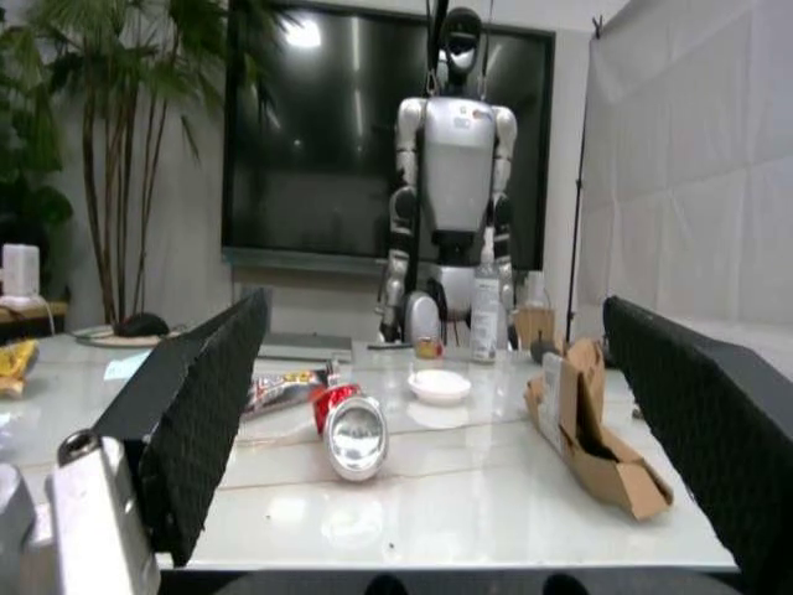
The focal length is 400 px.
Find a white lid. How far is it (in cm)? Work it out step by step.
Location: (440, 388)
Edges: (409, 386), (470, 386)
Span in pixels = 470 - 409 = 61 px
Physical span ~ 8.7 cm
Depth = focal length * physical span / span in pixels = 400 * 8.7 / 61 = 57.0 cm
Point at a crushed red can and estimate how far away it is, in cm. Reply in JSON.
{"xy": [353, 429], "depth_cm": 33.9}
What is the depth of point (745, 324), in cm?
124.4
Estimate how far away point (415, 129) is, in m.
1.131
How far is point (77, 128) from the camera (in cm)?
235.4
